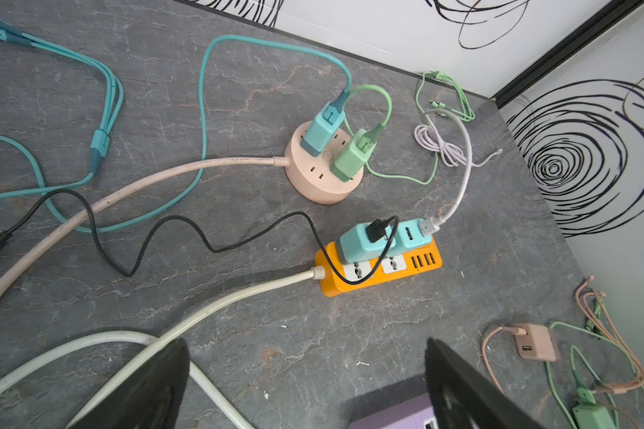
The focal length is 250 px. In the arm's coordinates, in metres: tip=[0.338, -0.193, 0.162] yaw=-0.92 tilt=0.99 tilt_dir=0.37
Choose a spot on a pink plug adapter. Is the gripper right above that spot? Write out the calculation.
Pink plug adapter: pixel (535, 342)
Spot straight below the gripper: (234, 347)
Error right in the picture ≈ 0.382 m
Error up in the picture ≈ 0.000 m
Picture right, in the arm's axes = (cos(yaw), sin(yaw)) = (cos(-0.92), sin(-0.92)) = (0.606, -0.796)
Picture up, in the arm's axes = (-sin(yaw), cos(yaw)) = (0.796, 0.606)
Move = error right × picture right + error up × picture up = 0.382 × (0.606, -0.796) + 0.000 × (0.796, 0.606) = (0.231, -0.304) m
Target = tip + move = (0.338, -0.193) + (0.231, -0.304) = (0.569, -0.497) m
Length of the move = √(0.231² + (-0.304)²) = 0.382 m
Lined up (within 0.02 m)? 0.382 ≥ 0.02, so no
